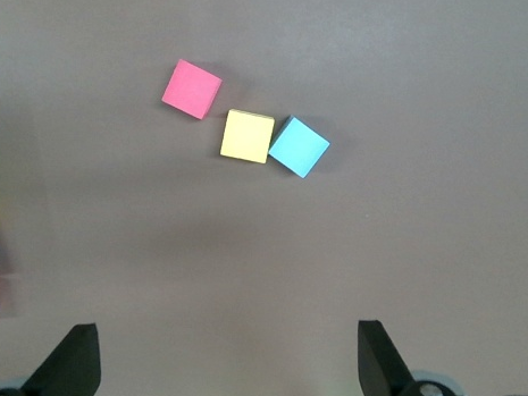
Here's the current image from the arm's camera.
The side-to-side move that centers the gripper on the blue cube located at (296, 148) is 2.6 in to the right.
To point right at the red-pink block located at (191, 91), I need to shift 2.9 in to the left and 4.5 in up.
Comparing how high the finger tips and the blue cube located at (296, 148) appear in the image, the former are lower.
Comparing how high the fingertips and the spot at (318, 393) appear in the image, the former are higher.
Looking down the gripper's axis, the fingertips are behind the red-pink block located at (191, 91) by 16.9 in.
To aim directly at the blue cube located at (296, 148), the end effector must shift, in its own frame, up.
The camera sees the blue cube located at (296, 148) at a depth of 23.2 in.
